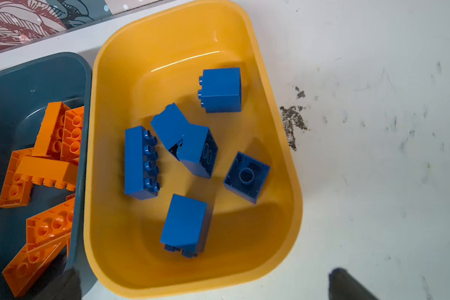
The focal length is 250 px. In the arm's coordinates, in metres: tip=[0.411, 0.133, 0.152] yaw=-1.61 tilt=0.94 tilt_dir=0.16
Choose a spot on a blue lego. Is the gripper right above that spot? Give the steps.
Blue lego: at (244, 181)
Spot straight below the gripper: (232, 274)
Gap right in the image ≈ 0.008 m
Gap up in the image ≈ 0.067 m
Image right, in the arm's axes = (cos(yaw), sin(yaw)) = (cos(-1.61), sin(-1.61)) = (-0.039, -0.999)
Image up, in the arm's axes = (-sin(yaw), cos(yaw)) = (0.999, -0.039)
Move = gap right × image right + gap up × image up = 0.008 × (-0.039, -0.999) + 0.067 × (0.999, -0.039) = (0.067, -0.011) m
New position = tip + move = (0.411, 0.133) + (0.067, -0.011) = (0.478, 0.122) m
Distance to move = √(0.067² + (-0.011)²) = 0.068 m
Lined up (within 0.02 m)? 0.068 ≥ 0.02, so no
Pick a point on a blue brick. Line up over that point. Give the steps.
Blue brick: at (185, 230)
Spot straight below the gripper: (232, 274)
Gap right in the image ≈ -0.042 m
Gap up in the image ≈ 0.029 m
Image right, in the arm's axes = (cos(yaw), sin(yaw)) = (cos(-1.61), sin(-1.61)) = (-0.039, -0.999)
Image up, in the arm's axes = (-sin(yaw), cos(yaw)) = (0.999, -0.039)
Move = gap right × image right + gap up × image up = -0.042 × (-0.039, -0.999) + 0.029 × (0.999, -0.039) = (0.031, 0.041) m
New position = tip + move = (0.411, 0.133) + (0.031, 0.041) = (0.442, 0.174) m
Distance to move = √(0.031² + 0.041²) = 0.051 m
Already lined up (within 0.02 m)? 0.051 ≥ 0.02, so no
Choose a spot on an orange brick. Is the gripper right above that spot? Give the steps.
Orange brick: at (14, 196)
Spot straight below the gripper: (232, 274)
Gap right in the image ≈ -0.252 m
Gap up in the image ≈ 0.072 m
Image right, in the arm's axes = (cos(yaw), sin(yaw)) = (cos(-1.61), sin(-1.61)) = (-0.039, -0.999)
Image up, in the arm's axes = (-sin(yaw), cos(yaw)) = (0.999, -0.039)
Move = gap right × image right + gap up × image up = -0.252 × (-0.039, -0.999) + 0.072 × (0.999, -0.039) = (0.082, 0.249) m
New position = tip + move = (0.411, 0.133) + (0.082, 0.249) = (0.493, 0.382) m
Distance to move = √(0.082² + 0.249²) = 0.262 m
Lined up (within 0.02 m)? 0.262 ≥ 0.02, so no
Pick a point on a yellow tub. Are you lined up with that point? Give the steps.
Yellow tub: at (153, 61)
Spot straight below the gripper: (232, 274)
Gap right in the image ≈ -0.093 m
Gap up in the image ≈ 0.216 m
Image right, in the arm's axes = (cos(yaw), sin(yaw)) = (cos(-1.61), sin(-1.61)) = (-0.039, -0.999)
Image up, in the arm's axes = (-sin(yaw), cos(yaw)) = (0.999, -0.039)
Move = gap right × image right + gap up × image up = -0.093 × (-0.039, -0.999) + 0.216 × (0.999, -0.039) = (0.219, 0.084) m
New position = tip + move = (0.411, 0.133) + (0.219, 0.084) = (0.630, 0.217) m
Distance to move = √(0.219² + 0.084²) = 0.235 m
Lined up (within 0.02 m)? 0.235 ≥ 0.02, so no
